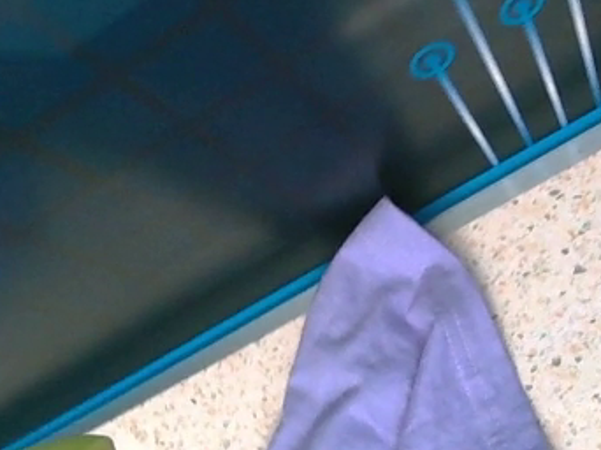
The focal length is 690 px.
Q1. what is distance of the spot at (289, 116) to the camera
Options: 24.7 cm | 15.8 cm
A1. 24.7 cm

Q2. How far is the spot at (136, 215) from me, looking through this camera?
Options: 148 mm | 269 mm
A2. 269 mm

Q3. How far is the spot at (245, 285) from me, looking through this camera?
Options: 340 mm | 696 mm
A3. 340 mm

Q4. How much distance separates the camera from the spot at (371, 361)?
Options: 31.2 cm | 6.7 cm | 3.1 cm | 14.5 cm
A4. 31.2 cm

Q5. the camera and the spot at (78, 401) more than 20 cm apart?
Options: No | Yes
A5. Yes

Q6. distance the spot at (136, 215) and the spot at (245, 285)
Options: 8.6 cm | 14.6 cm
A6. 8.6 cm

